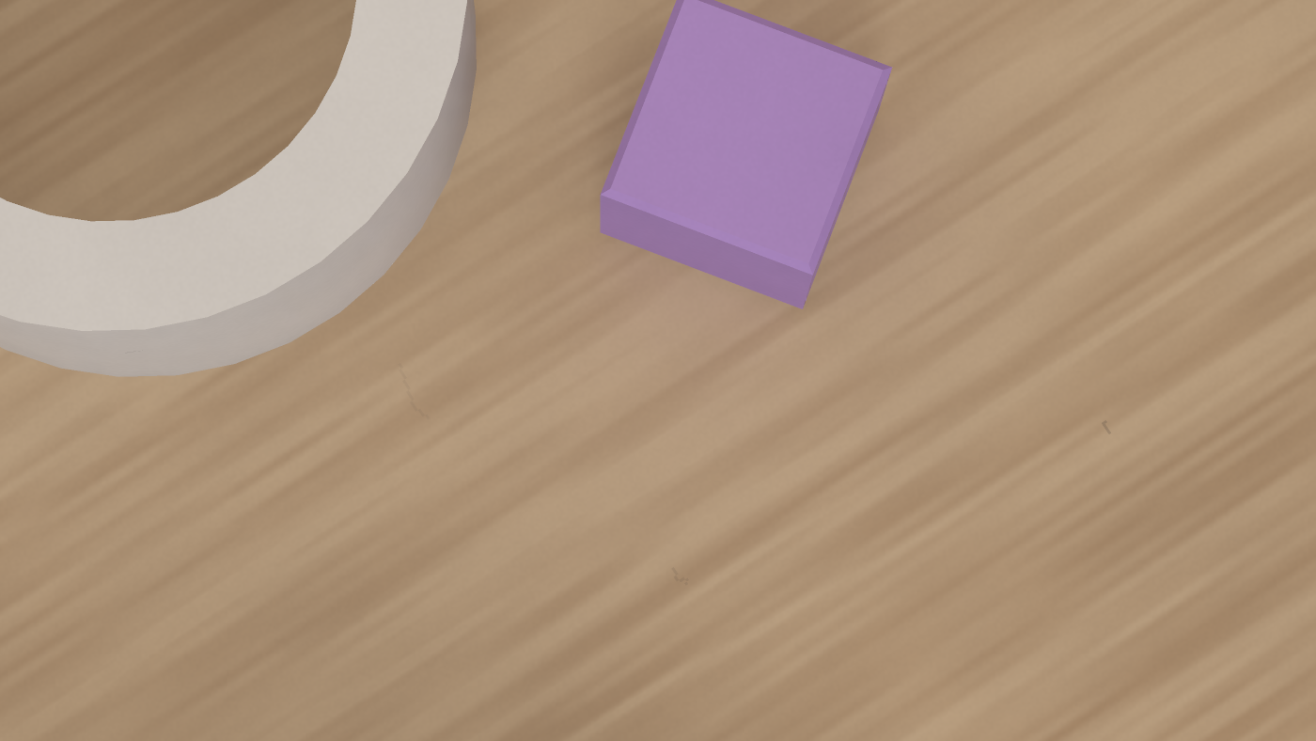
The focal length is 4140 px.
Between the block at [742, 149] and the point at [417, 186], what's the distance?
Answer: around 0.052 m
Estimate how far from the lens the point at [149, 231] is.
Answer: around 0.631 m
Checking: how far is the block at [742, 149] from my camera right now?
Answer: around 0.647 m
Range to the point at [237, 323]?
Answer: around 0.643 m
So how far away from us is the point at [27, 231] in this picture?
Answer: around 0.631 m
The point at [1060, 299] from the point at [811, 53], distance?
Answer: around 0.065 m
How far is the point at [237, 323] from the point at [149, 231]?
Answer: around 0.022 m
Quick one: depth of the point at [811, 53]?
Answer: around 0.650 m
